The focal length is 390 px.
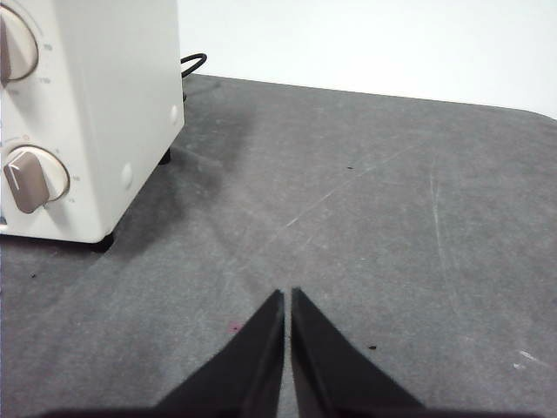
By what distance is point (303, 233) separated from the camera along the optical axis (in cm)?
34.1

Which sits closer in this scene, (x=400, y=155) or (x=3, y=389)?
(x=3, y=389)

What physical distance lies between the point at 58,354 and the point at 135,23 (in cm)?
21.6

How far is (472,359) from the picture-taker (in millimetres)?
251

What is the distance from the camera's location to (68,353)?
8.91 inches

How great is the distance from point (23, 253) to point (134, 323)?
0.364 feet

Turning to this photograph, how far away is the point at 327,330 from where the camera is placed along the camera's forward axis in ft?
0.304

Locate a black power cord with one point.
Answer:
[193, 61]

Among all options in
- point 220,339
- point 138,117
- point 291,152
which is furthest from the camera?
point 291,152

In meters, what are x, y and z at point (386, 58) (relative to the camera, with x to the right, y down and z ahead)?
(0.165, -0.242, 0.640)

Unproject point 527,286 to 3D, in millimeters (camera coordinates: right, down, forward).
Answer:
(192, 63, 313)

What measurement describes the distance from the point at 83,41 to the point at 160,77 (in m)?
0.123

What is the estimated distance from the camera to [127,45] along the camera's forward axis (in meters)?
0.261

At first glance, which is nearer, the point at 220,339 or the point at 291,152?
the point at 220,339

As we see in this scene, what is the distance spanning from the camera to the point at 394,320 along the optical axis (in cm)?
27.1

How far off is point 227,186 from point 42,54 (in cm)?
21.3

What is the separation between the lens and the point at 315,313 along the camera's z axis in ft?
0.335

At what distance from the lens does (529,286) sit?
0.313 metres
